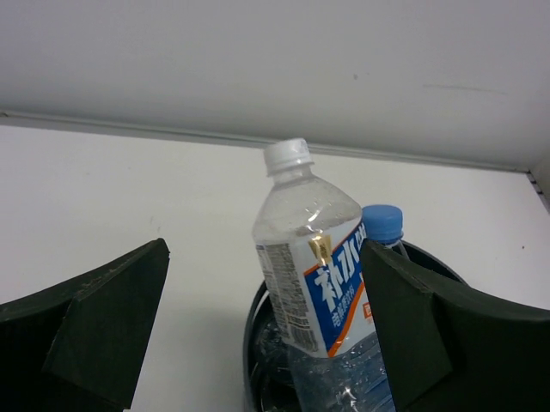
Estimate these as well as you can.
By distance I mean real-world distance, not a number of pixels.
pixel 331,169 / pixel 463,89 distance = 0.287 metres
pixel 228,173 distance from viewpoint = 0.608 metres
pixel 45,220 depth (from camera) = 0.501 metres
distance from camera to pixel 1,120 = 0.617 metres
pixel 284,267-pixel 463,89 closer to camera = pixel 284,267
